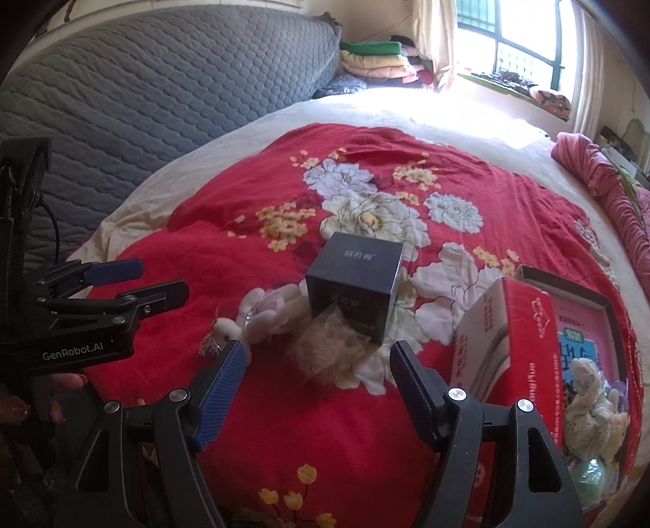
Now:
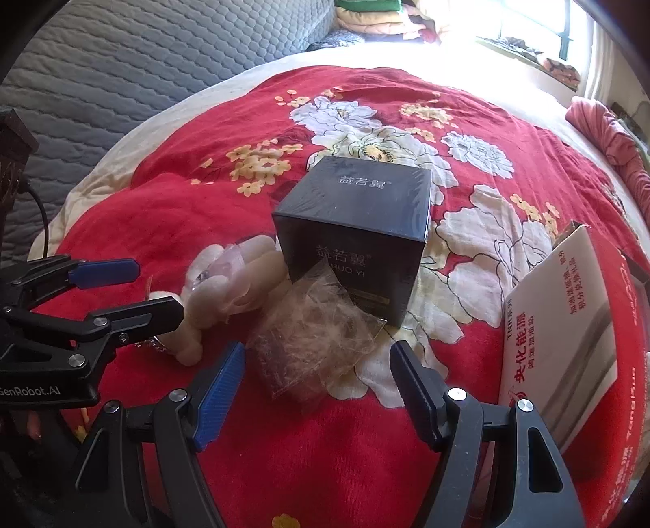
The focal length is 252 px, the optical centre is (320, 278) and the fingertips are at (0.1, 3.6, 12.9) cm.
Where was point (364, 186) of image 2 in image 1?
[359, 258]
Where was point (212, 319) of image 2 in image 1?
[262, 337]
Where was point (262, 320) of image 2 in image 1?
[296, 337]
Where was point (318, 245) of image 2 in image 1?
[331, 294]
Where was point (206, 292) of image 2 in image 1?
[261, 320]
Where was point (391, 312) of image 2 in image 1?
[376, 334]
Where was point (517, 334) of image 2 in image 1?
[459, 348]
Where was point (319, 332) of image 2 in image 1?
[332, 343]
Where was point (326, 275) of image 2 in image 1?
[336, 312]
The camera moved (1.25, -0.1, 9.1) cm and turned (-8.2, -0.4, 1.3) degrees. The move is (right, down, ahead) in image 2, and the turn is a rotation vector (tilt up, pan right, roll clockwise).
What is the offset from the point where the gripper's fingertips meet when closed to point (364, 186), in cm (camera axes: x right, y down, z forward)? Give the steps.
Same point in image 1: (359, 258)
Lens distortion: too large to triangulate
Depth: about 12.6 cm
Right of the camera: about 2.4 cm
Down from the camera: about -4.9 cm
Offset = (right, down, depth) - fingertips = (2.4, -4.9, 12.6) - (0.1, 3.6, 12.9) = (2.3, -8.5, -0.3) cm
Between the fingers? no
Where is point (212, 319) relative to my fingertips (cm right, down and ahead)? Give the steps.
Same point in image 1: (262, 337)
Lens distortion: too large to triangulate
Depth: about 13.4 cm
Right of the camera: about -6.2 cm
Down from the camera: about 2.4 cm
Offset = (right, down, depth) - fingertips = (-6.2, 2.4, 13.4) - (0.1, 3.6, 12.9) = (-6.3, -1.2, 0.5) cm
Between the fingers? no
